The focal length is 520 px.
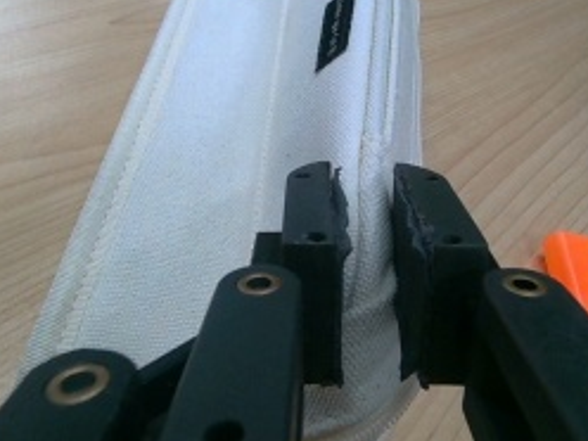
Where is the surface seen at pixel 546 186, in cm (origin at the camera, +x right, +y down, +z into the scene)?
(12.4, -1.7, 24.4)

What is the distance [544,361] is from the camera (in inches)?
2.27

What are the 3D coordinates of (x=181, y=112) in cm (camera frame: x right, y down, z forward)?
(-4.5, -4.3, 20.8)

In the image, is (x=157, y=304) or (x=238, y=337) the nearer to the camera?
(x=238, y=337)

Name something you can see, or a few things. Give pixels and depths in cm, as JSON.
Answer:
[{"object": "pencil case", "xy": [219, 169], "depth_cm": 19.4}, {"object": "highlighter", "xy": [582, 273], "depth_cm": 19.3}]

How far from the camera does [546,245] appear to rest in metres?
0.209

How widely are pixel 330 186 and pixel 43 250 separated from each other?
11.3cm

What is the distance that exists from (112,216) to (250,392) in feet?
0.439

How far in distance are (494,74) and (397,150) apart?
197mm

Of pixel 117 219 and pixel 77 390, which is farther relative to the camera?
pixel 117 219

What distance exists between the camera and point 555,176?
9.86 inches

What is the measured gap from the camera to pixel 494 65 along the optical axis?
0.985ft

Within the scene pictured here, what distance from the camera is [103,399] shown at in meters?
0.059

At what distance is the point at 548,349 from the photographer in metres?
0.060

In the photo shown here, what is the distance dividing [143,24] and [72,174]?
0.325 feet

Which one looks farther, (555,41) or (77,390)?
(555,41)

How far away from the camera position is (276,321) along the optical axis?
6.8 centimetres

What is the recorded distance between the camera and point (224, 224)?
18.2 cm
